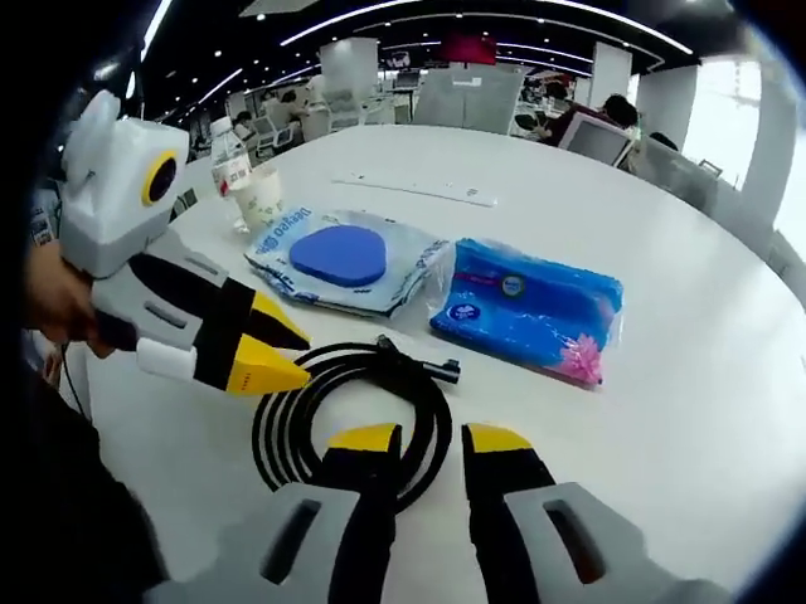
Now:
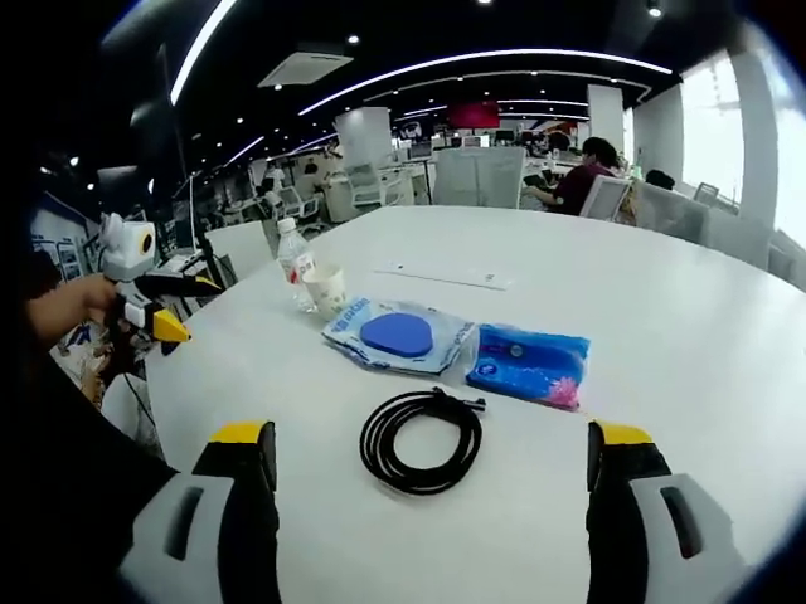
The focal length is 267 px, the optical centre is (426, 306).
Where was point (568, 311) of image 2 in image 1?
[575, 245]
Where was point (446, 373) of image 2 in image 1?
[400, 312]
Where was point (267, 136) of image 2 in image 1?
[246, 68]
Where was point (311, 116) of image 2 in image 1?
[295, 46]
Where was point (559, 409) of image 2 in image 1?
[574, 386]
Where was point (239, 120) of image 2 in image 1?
[218, 53]
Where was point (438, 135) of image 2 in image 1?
[428, 70]
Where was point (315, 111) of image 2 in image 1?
[299, 41]
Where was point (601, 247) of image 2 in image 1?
[605, 186]
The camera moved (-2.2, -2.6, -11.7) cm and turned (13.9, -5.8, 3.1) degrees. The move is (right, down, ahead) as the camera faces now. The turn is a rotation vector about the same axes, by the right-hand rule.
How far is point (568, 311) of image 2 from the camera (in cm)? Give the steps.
Same point in image 1: (575, 245)
Lens distortion: too large to triangulate
Depth ≈ 39.9 cm
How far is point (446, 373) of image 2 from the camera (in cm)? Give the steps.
Same point in image 1: (400, 312)
Lens distortion: small
Corrected for the turn = (400, 312) rotated by (-13.9, 5.8, -3.1) degrees = (429, 379)
Parallax in x = 429 - 446 = -17 px
Pixels from centre = 429 - 426 = 3 px
Depth = (focal length * move right - pixels from centre * move ahead) / parallax = (267 * (-2.2) - 3 * (-11.7)) / (-17) = (-587.4 - (-35.1)) / (-17) = -552.3 / (-17) = 32.5 cm
